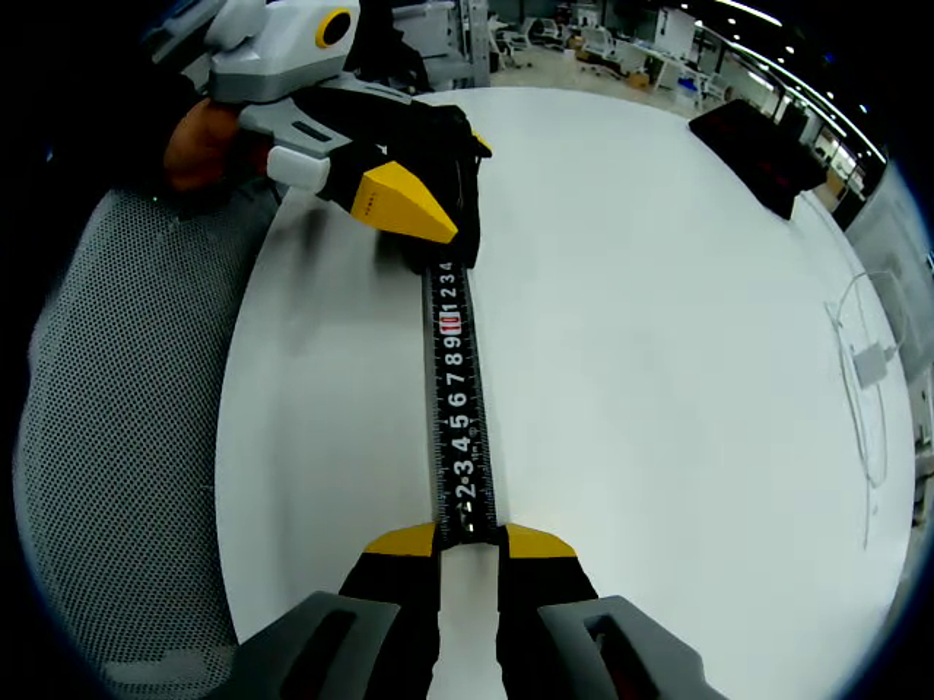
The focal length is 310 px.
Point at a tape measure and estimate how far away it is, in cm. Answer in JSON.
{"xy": [464, 503], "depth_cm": 11.0}
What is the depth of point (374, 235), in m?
0.194
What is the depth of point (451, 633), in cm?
10.6
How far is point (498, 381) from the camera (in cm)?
15.0
